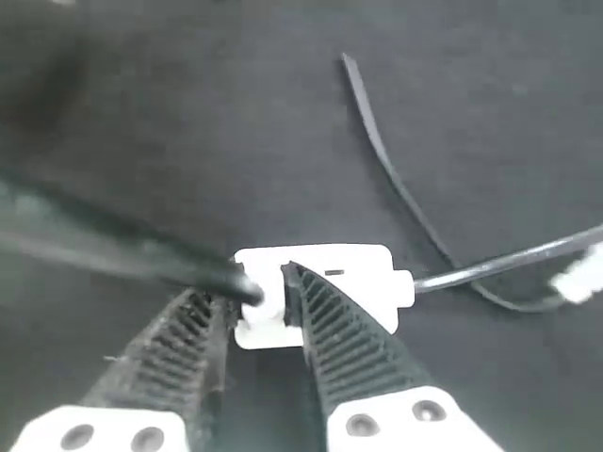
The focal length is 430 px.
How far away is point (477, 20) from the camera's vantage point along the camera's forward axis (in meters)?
0.154

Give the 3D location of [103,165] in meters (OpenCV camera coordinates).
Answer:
(-0.063, -0.017, 0.140)

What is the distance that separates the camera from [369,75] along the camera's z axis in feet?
0.490

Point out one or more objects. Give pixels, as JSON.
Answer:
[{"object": "small white plug", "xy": [344, 282]}, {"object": "black cable", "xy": [104, 246]}]

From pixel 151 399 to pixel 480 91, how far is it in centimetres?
14.1

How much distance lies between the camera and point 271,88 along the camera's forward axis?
0.146m

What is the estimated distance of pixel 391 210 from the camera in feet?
0.482

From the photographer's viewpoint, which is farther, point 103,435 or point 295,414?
point 295,414

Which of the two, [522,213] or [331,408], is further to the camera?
[522,213]

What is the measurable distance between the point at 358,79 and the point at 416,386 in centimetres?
10.4

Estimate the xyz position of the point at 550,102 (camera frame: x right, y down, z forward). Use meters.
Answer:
(0.091, -0.042, 0.155)

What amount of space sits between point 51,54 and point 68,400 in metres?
0.111

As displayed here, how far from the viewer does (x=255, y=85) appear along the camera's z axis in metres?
0.146

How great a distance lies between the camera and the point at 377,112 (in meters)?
0.149

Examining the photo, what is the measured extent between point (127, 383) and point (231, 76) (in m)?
0.102

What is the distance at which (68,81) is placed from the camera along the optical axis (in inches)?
5.53

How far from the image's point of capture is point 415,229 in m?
0.147
